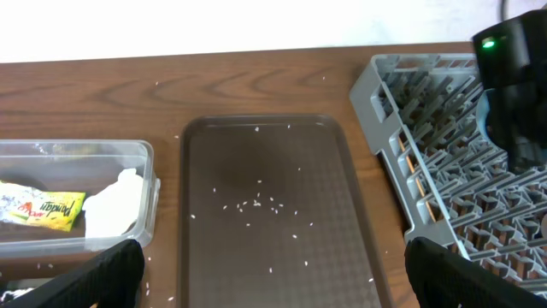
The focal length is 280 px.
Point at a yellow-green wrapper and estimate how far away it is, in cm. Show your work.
Position in the image: (43, 208)
Edges: (37, 226), (42, 191)
Size in pixels = √((42 − 37)² + (226 − 191)²) = 35 px
True size ≈ 5.1 cm
Depth = focal length × true size / size in pixels = 280 × 5.1 / 35 = 40.8 cm
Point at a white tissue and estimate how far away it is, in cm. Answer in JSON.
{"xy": [112, 201], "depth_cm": 39.2}
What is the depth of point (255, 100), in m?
0.559
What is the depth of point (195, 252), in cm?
40.1
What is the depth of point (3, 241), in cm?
37.0
